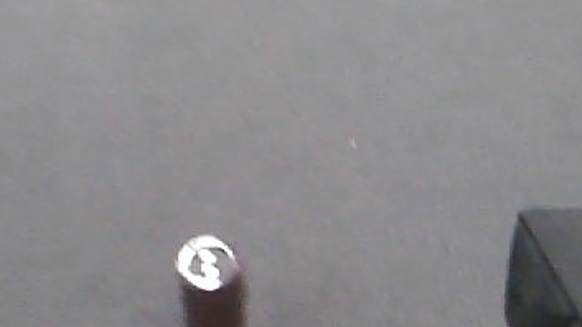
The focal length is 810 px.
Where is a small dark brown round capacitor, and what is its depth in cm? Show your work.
Location: (206, 263)
Edges: (182, 293), (243, 282)
Size in the image = √((243 - 182)² + (293 - 282)²) = 62 px
Physical size ≈ 2.9 cm
Distance = focal length · physical size / size in the image = 810 · 2.9 / 62 = 37.9 cm
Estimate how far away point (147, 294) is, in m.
0.419
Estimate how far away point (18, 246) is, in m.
0.448
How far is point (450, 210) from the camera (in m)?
0.459
